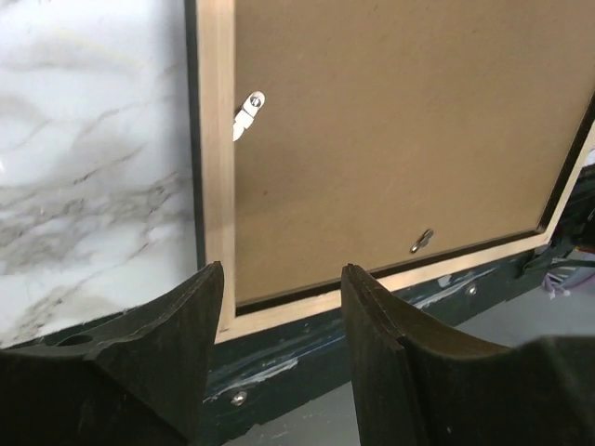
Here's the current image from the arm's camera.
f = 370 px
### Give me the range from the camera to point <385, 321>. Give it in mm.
approximately 86 mm

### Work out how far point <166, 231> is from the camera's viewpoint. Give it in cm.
approximately 18.5 cm

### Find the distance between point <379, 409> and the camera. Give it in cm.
approximately 8.6 cm

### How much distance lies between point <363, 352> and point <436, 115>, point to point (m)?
approximately 0.166 m

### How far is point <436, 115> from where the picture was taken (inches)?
approximately 8.6 in

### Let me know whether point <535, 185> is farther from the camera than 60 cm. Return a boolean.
false

